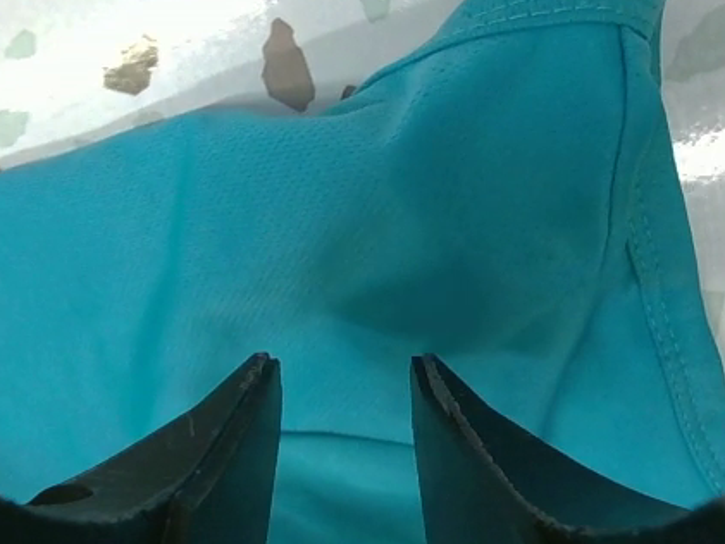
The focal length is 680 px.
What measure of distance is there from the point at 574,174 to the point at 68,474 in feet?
0.609

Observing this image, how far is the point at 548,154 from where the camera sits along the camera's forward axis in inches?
5.74

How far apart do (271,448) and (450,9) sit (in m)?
0.098

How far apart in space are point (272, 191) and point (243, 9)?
4.2 centimetres

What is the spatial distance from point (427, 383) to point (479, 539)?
0.051m

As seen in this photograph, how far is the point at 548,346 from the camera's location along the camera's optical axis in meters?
0.167

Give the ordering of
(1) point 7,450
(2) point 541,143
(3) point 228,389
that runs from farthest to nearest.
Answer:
(1) point 7,450 → (2) point 541,143 → (3) point 228,389

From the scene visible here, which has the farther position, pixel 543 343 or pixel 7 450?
pixel 7 450

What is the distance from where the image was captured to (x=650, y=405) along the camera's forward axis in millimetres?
170

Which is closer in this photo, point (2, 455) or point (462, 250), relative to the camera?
point (462, 250)

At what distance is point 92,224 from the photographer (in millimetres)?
182

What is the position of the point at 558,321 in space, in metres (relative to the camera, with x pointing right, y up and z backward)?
(0.047, -0.012, -0.164)

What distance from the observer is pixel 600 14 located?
132mm

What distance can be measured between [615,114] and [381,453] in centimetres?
10.9

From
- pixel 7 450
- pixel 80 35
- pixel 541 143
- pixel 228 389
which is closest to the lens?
pixel 228 389

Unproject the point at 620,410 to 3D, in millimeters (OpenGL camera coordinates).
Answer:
(66, -35, -172)

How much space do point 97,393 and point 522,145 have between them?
0.146 meters

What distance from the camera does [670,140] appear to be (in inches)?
5.70

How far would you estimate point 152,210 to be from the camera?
6.90 inches

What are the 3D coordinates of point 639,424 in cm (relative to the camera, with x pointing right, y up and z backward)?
(7.1, -3.9, -17.3)

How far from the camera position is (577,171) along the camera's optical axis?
14.6cm

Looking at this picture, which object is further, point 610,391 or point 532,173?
point 610,391

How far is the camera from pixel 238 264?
173 millimetres
